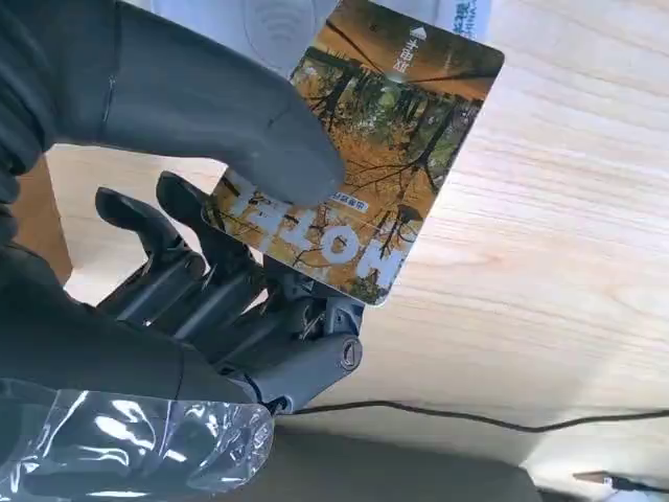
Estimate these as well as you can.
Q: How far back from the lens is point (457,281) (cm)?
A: 28.1
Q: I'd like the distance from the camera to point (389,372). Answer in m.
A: 0.348
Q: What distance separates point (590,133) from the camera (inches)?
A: 8.3
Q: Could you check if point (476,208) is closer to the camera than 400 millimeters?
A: yes
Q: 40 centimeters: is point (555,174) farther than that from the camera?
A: no
